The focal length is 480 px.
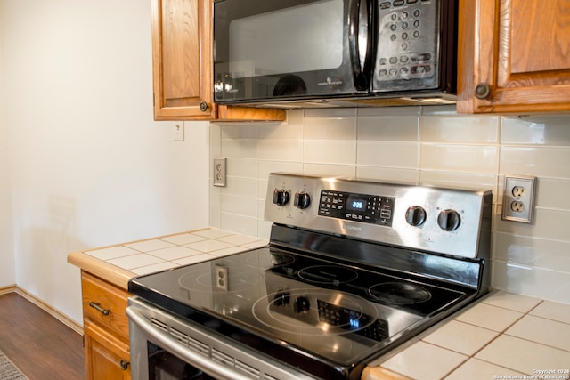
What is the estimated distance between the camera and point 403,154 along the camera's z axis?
1362 mm

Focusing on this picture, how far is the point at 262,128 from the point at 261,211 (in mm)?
300

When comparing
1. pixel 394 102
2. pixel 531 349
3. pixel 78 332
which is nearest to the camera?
pixel 531 349

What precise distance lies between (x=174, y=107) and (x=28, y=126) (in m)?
2.25

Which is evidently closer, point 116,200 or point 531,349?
point 531,349

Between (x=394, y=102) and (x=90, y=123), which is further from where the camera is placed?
(x=90, y=123)

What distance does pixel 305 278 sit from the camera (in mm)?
1291

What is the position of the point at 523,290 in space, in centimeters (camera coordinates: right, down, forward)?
(58, 24, 118)

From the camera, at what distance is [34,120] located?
328 cm

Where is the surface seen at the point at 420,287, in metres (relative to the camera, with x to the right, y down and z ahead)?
(0.34, 0.24, 1.21)

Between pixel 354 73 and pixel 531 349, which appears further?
pixel 354 73

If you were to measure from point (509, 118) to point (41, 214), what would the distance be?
310 cm

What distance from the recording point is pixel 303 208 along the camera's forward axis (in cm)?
149

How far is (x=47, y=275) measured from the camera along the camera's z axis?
3281 mm

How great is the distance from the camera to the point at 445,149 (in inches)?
50.2

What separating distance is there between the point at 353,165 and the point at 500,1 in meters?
0.68

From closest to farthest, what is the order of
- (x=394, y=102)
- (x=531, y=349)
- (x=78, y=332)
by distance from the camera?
1. (x=531, y=349)
2. (x=394, y=102)
3. (x=78, y=332)

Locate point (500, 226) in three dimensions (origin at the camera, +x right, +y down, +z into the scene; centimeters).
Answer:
(53, 9, 120)

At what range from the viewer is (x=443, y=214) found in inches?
46.3

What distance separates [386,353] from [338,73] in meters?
0.61

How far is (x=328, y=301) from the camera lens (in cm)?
111

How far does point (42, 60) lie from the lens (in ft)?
10.2

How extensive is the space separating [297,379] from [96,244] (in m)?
2.21
